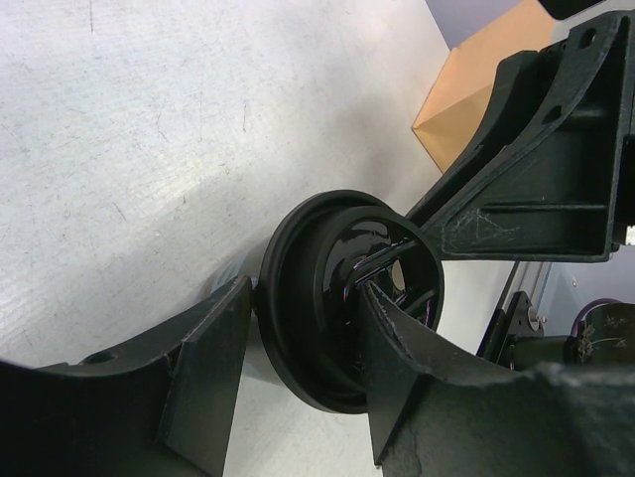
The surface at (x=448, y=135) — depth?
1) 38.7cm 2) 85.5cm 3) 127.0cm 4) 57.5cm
1)
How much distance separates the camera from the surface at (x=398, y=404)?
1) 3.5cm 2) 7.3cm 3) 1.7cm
2)
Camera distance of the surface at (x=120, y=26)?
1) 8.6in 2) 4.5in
1)
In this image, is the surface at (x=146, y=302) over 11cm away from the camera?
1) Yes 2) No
1)
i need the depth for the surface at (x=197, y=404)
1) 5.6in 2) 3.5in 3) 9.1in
2)
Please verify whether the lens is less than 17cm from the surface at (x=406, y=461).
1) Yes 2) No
1)
